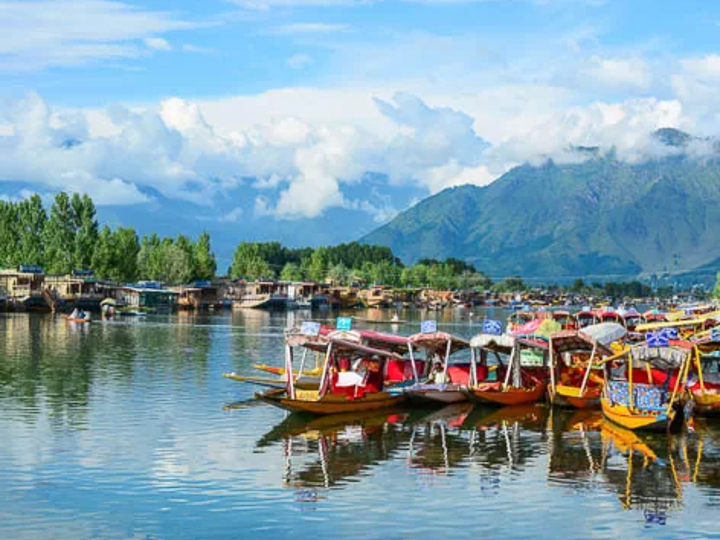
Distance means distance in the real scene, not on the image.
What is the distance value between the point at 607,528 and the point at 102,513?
13201 mm

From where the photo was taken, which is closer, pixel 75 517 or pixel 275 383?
pixel 75 517

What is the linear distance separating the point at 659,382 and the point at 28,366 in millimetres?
38121

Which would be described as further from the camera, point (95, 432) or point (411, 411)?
point (411, 411)

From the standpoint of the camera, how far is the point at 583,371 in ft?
181

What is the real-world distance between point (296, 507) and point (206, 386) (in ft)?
96.3

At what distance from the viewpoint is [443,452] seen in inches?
1484

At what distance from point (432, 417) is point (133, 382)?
19514mm

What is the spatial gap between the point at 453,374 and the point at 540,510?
25277 mm

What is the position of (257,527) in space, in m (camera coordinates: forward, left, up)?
(26.41, 2.61, -6.52)

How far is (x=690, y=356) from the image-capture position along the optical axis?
4414cm

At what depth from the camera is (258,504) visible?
94.6ft

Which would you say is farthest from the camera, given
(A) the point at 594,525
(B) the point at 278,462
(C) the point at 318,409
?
(C) the point at 318,409

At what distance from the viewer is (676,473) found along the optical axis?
111 feet

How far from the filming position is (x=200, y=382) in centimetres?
5928

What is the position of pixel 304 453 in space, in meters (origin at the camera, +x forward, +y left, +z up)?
(36.76, 1.96, -6.49)

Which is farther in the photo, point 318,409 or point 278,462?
point 318,409

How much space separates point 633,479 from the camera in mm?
33044

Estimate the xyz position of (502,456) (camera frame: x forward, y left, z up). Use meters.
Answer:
(36.94, -5.06, -6.63)

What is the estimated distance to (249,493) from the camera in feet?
98.9

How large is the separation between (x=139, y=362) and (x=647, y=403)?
39.3 m

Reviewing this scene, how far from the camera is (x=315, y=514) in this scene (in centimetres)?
2773

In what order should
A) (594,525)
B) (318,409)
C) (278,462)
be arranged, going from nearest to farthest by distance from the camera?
(594,525) → (278,462) → (318,409)
